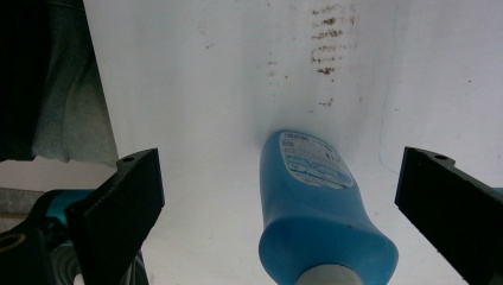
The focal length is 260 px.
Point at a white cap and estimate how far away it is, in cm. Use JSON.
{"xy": [325, 270], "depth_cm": 11.7}
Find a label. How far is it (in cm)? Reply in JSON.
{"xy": [314, 164], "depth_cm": 20.8}
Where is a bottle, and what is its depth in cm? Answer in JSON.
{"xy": [324, 246], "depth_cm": 12.5}
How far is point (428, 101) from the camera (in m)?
0.26
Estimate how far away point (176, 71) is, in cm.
26.8
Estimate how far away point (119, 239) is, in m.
0.07
